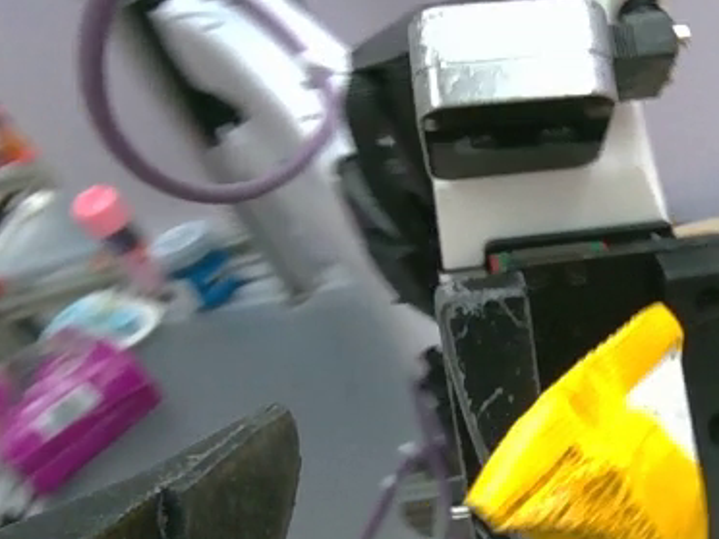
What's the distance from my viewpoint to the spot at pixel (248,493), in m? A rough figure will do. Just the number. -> 0.13
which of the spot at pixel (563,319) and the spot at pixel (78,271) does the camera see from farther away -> spot at pixel (78,271)
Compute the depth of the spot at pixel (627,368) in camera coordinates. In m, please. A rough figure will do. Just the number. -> 0.16
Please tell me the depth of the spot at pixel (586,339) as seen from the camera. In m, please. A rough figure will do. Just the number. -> 0.21
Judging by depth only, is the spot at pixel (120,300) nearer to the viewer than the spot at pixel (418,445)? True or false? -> False
